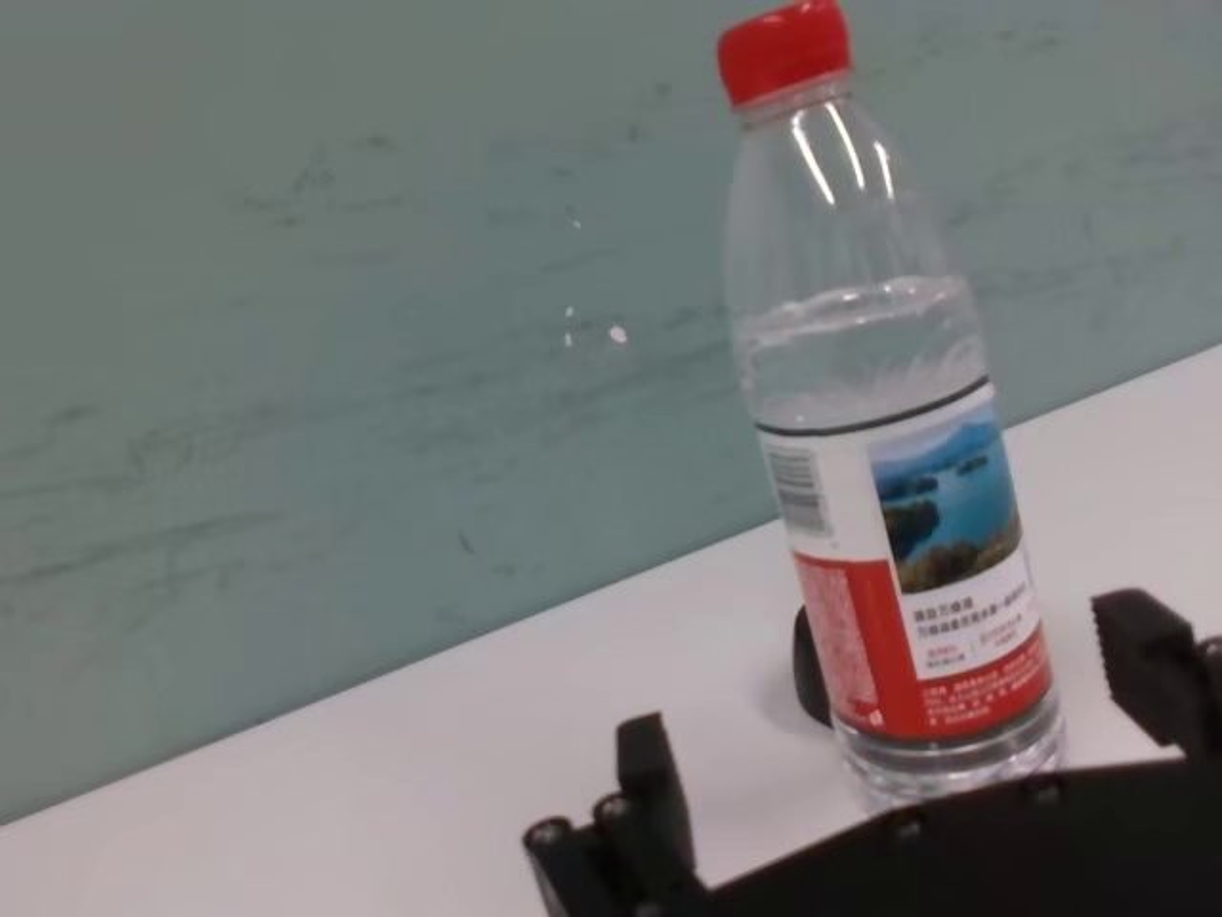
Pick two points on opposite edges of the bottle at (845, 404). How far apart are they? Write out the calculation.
Actual size ≈ 5.9 cm
Endpoints: (757, 427), (985, 370)
Size in the image = √((985 - 757)² + (427 - 370)²) = 235 px
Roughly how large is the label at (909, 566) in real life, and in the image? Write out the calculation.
Actual size ≈ 8.7 cm
Endpoints: (878, 422), (946, 736)
Size in the image = √((946 - 878)² + (736 - 422)²) = 321 px
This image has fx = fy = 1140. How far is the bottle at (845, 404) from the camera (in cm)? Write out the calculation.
Distance = focal length · actual size / size in the image = 1140 · 5.9 / 235 = 28.6 cm
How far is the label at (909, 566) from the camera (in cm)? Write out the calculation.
Distance = focal length · actual size / size in the image = 1140 · 8.7 / 321 = 30.9 cm
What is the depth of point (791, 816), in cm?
35.7
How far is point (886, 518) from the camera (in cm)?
28.9
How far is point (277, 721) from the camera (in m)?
0.540
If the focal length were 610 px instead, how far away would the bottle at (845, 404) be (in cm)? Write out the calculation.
Distance = focal length · actual size / size in the image = 610 · 5.9 / 235 = 15.3 cm
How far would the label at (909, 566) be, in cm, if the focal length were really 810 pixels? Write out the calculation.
Distance = focal length · actual size / size in the image = 810 · 8.7 / 321 = 22.0 cm
